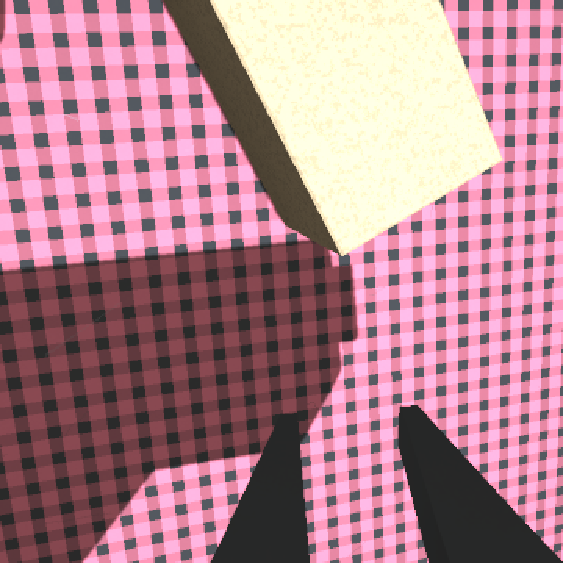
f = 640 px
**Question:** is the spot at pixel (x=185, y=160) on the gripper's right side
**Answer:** no

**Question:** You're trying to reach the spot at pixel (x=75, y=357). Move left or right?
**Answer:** left

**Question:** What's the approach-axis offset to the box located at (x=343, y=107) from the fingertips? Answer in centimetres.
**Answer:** 8.3 cm

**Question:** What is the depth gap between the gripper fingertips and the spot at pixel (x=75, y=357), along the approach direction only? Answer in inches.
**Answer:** 4.3 in

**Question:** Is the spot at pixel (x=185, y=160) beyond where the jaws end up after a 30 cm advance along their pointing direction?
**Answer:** no

